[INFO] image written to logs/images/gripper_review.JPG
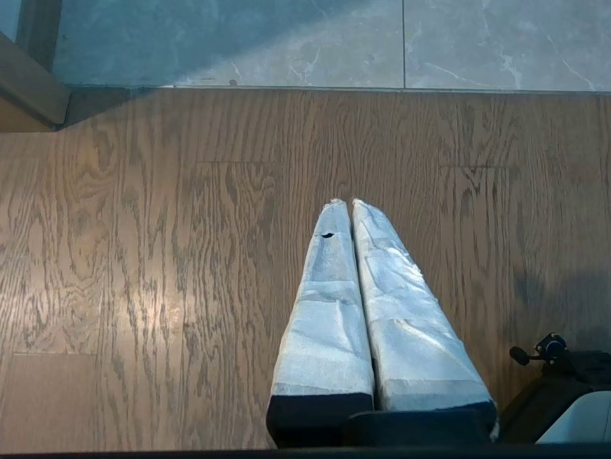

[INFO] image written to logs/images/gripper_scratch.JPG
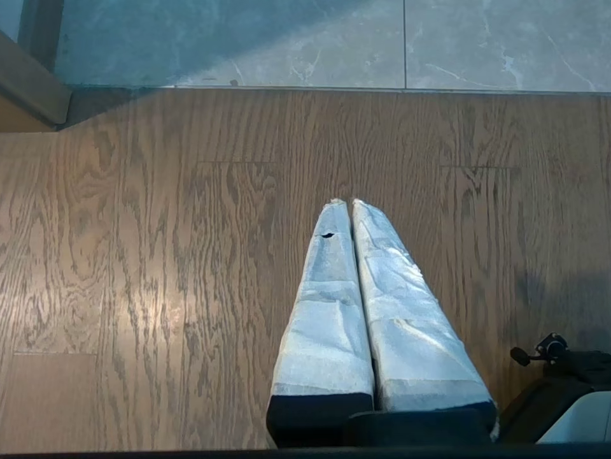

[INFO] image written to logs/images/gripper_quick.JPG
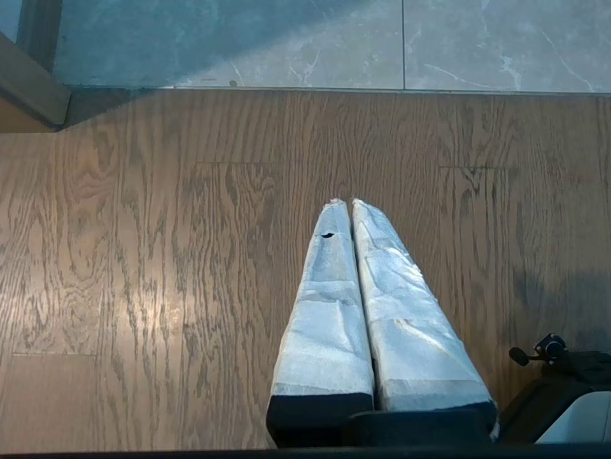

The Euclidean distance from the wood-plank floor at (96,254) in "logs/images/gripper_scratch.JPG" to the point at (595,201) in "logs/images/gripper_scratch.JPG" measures 79.8 centimeters.
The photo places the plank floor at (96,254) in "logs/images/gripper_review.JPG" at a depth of 65.6 centimeters.
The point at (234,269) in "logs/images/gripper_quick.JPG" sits 64.6 centimeters from the camera.
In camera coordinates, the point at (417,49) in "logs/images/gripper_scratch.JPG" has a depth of 70.9 centimeters.
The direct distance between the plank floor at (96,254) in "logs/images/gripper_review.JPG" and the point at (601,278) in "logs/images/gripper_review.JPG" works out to 78.8 centimeters.
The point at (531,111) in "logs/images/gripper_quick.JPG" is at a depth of 68.2 centimeters.
